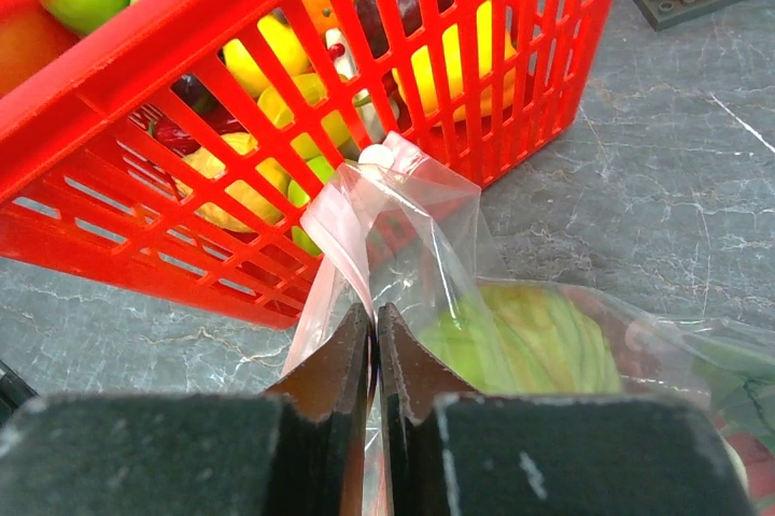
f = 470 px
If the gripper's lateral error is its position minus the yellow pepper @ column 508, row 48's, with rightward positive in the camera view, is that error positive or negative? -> negative
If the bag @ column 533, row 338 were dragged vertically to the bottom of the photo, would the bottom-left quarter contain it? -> no
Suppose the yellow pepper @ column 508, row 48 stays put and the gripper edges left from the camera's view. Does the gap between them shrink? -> no
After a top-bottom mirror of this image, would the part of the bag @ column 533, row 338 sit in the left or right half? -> right
